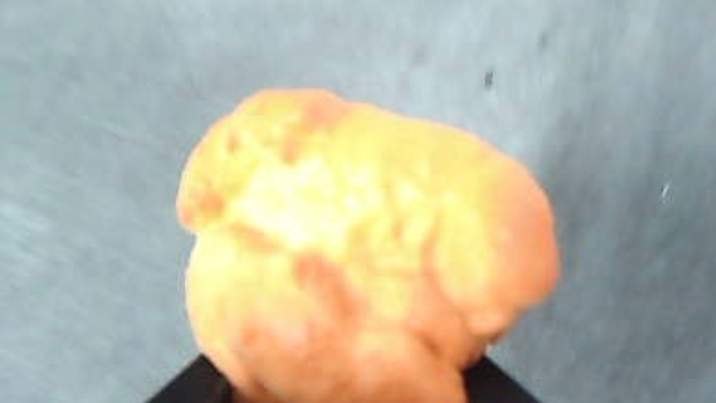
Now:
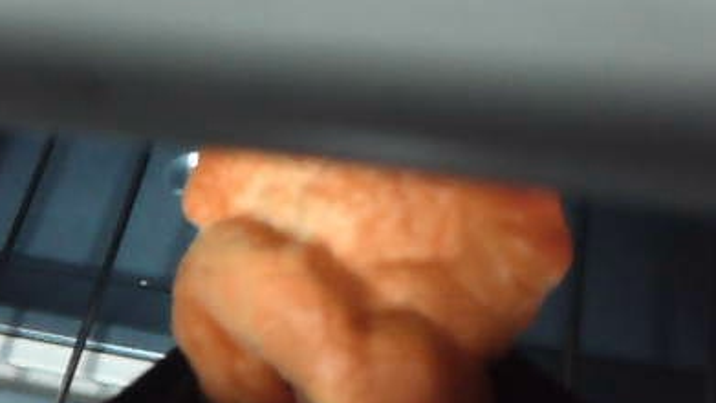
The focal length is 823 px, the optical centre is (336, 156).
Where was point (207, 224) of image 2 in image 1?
moved
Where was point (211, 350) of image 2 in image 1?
moved
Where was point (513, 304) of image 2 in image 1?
moved
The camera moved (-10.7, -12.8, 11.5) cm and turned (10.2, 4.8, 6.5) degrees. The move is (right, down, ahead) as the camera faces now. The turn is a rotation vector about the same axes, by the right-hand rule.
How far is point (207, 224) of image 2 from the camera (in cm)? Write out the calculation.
Match in image 1: it moved, so can't triangulate
Depth ≈ 10.0 cm
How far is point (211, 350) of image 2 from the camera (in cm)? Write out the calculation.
Match in image 1: it moved, so can't triangulate
Depth ≈ 9.5 cm
